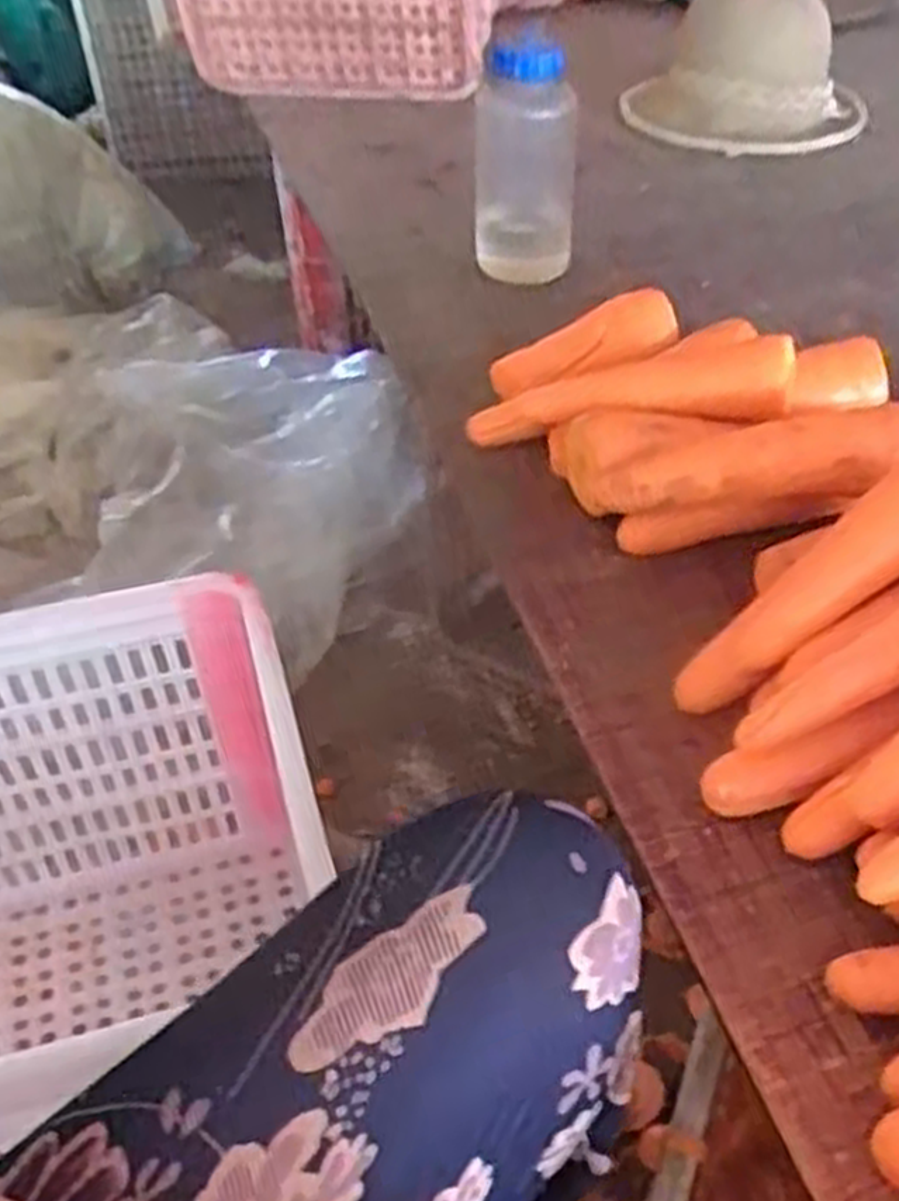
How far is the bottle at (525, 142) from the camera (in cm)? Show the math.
Edges: (527, 28), (527, 288)
Actual size ≈ 20.9 cm
Apparent size = 288 − 28 = 260 px
Focal length ≈ 1110 px
Distance = focal length × actual size / apparent size = 1110 × 20.9 / 260 = 89.2 cm
